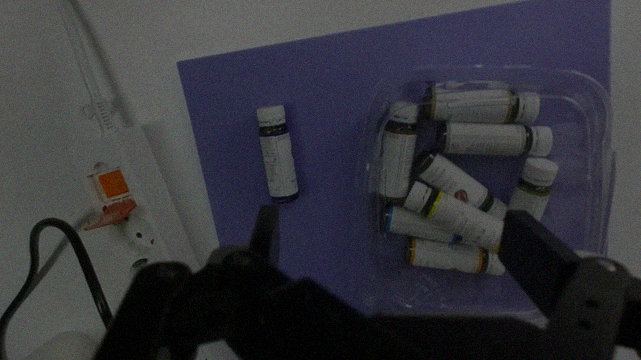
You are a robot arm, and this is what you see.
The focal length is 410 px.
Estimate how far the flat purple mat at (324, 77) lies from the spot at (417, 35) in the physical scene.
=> Looks like 0.078m.
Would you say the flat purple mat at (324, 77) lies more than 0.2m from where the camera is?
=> yes
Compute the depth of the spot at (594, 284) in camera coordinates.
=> Estimated at 0.104m.
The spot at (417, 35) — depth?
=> Its depth is about 0.313m.
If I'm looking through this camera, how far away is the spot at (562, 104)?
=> 0.316m from the camera.
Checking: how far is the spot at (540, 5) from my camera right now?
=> It's about 0.299m away.
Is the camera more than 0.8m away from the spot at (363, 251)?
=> no
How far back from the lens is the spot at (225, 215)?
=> Somewhere near 0.376m.
